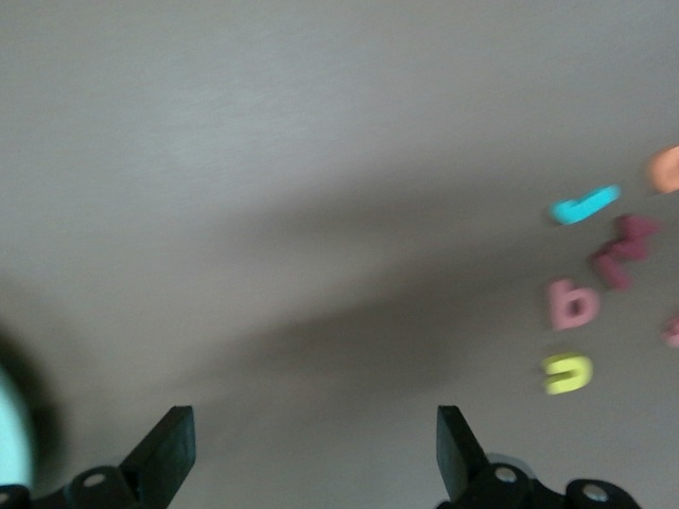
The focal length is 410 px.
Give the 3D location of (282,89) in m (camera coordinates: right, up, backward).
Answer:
(-0.032, 0.089, -0.216)

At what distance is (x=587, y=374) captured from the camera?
0.268 metres

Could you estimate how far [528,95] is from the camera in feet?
0.737

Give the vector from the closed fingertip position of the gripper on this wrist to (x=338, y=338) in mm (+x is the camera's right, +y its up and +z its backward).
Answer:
(8, 14, -87)

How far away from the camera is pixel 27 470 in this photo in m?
0.229

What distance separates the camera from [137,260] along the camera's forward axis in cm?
23.2

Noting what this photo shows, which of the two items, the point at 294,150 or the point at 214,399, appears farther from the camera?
the point at 214,399

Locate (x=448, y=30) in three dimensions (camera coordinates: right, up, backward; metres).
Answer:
(0.055, 0.120, -0.214)

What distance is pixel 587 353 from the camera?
265 mm

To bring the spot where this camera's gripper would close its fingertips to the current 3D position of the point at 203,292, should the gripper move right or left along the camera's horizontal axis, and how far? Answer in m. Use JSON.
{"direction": "left", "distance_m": 0.071}

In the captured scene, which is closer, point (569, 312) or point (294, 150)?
point (294, 150)

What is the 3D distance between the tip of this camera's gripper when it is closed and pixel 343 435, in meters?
0.117

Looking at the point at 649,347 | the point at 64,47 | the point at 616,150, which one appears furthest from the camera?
the point at 649,347

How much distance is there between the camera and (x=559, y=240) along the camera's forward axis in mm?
246

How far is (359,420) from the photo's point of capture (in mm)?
266

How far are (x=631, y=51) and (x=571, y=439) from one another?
0.801 ft

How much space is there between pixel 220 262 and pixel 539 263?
19.0 cm

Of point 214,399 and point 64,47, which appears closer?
point 64,47

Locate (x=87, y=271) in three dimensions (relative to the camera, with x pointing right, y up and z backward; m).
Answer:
(-0.145, -0.007, -0.232)

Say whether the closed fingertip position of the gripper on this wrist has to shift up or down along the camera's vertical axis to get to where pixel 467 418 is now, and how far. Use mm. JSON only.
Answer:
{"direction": "down", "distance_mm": 43}

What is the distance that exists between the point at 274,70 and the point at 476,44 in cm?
10.8

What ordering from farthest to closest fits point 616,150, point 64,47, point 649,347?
point 649,347 > point 616,150 > point 64,47

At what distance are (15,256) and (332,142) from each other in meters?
0.188

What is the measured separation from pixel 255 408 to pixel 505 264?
17.9cm

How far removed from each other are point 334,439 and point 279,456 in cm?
3.8

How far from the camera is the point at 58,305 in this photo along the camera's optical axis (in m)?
0.235

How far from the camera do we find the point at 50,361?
0.795 ft
